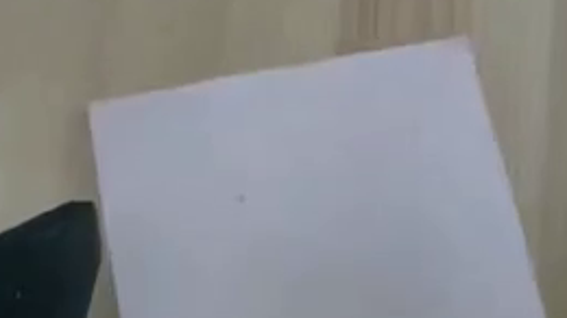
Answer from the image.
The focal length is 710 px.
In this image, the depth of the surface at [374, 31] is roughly 0.15 meters.
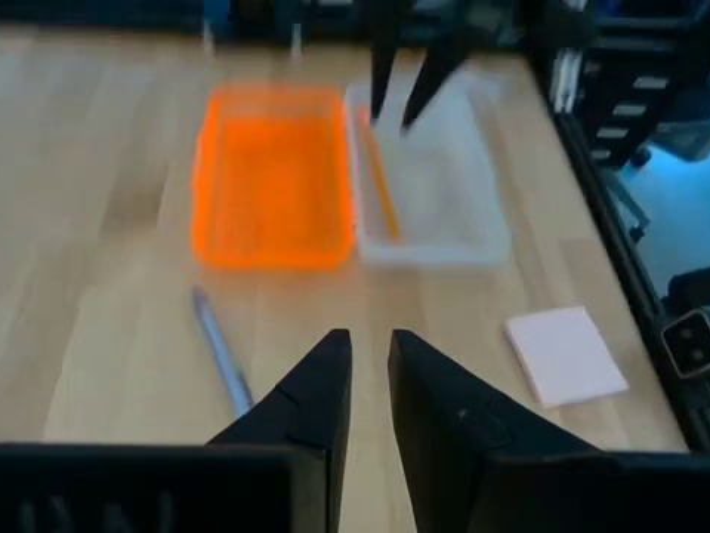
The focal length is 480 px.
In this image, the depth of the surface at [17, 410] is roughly 0.32 meters.
